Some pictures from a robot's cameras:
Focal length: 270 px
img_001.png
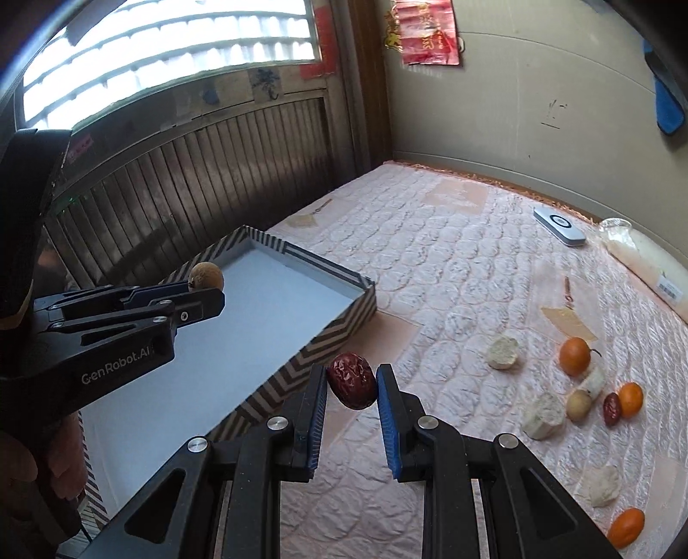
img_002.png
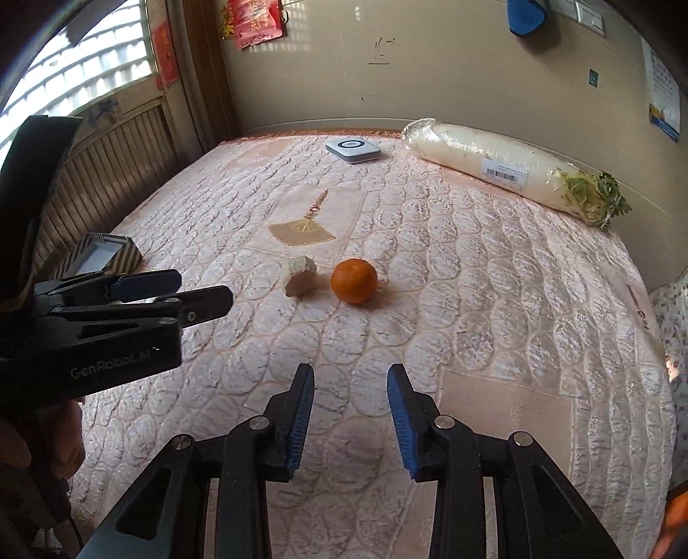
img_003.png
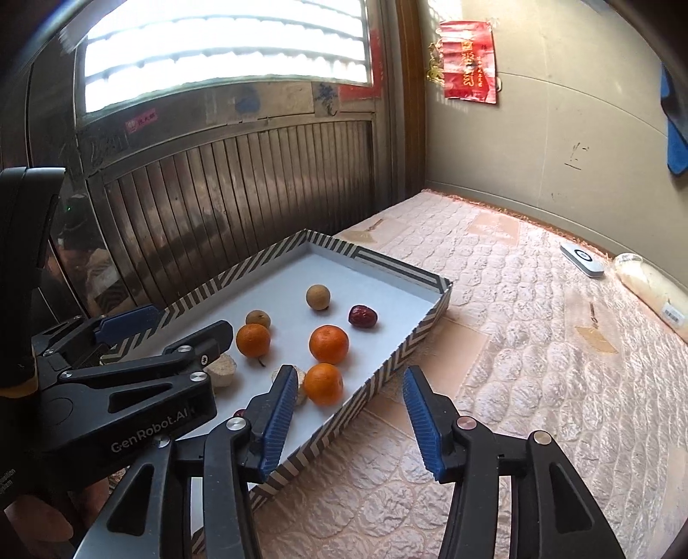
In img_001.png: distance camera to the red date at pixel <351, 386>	4.3 inches
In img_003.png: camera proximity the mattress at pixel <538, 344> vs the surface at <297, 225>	The mattress at pixel <538, 344>
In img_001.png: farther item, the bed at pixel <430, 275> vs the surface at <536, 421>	The bed at pixel <430, 275>
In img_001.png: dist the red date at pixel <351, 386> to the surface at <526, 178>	29.0 inches
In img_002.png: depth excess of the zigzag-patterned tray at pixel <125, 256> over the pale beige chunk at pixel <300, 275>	1.8 inches
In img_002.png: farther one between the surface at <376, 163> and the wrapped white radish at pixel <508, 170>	The surface at <376, 163>
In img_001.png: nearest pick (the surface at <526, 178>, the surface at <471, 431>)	The surface at <471, 431>
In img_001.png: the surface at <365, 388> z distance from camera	4.3 inches
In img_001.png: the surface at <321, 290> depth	10.8 inches
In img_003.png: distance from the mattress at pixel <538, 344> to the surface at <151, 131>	20.9 inches
